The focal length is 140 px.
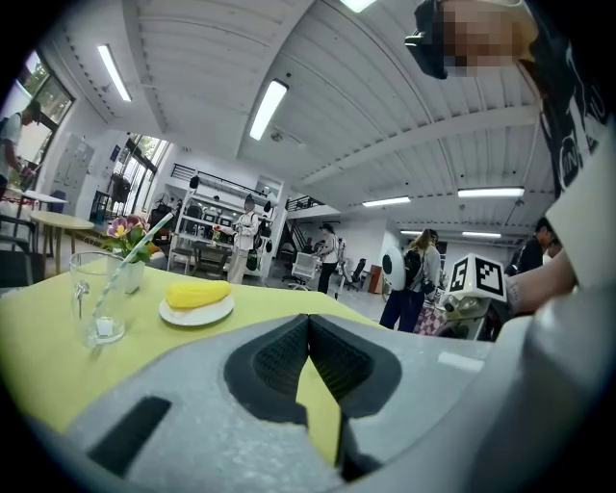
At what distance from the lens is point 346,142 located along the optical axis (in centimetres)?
223.8

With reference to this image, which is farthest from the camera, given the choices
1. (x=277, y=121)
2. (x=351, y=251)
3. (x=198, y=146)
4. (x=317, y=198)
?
(x=351, y=251)

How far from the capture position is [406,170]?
7.973 ft

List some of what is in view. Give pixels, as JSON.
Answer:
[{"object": "glass", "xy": [97, 298]}]

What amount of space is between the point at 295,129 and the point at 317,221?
3.559m

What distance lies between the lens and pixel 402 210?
417.8 centimetres

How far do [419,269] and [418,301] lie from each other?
1.101 feet

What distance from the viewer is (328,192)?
441.8cm

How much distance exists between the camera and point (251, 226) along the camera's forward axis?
2.142m

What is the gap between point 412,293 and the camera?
1.217m

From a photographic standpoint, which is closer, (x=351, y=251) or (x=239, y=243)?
(x=239, y=243)

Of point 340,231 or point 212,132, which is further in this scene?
point 340,231

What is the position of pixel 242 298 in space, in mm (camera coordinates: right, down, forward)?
(-183, 151, 364)

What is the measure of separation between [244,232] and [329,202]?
3.331 meters

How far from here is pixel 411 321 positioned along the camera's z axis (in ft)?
3.867

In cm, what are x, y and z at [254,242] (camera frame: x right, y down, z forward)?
(-88.3, -1.5, 227.5)

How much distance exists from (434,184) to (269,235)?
12.887 feet

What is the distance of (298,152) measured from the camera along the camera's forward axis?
2791 mm
